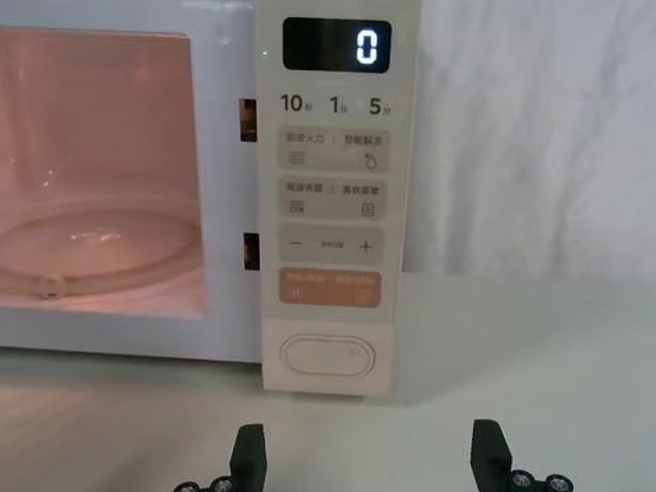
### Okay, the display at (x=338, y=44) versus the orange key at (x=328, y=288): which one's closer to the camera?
the display

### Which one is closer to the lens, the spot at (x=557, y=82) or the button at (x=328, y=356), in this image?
the button at (x=328, y=356)

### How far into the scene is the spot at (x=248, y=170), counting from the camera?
283 millimeters

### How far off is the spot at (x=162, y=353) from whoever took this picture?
330 millimeters

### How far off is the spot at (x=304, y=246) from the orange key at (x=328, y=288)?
29 millimeters

